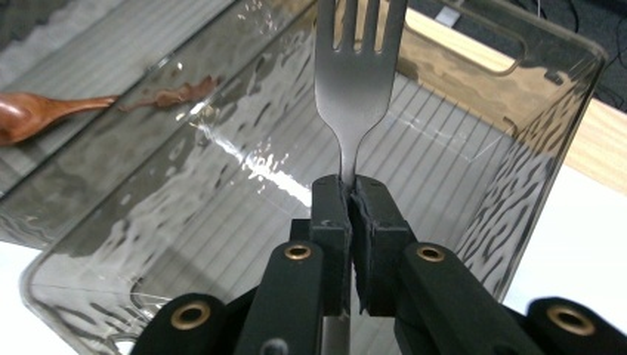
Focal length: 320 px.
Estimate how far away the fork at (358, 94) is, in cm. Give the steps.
True size ≈ 2.0 cm
Edges: (315, 92), (388, 97)
Size in pixels = sqrt((388 - 315)^2 + (97 - 92)^2) = 73 px
Depth = focal length * true size / size in pixels = 320 * 2.0 / 73 = 8.8 cm
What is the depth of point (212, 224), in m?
0.206
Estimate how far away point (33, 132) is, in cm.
21.5
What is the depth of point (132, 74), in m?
0.249
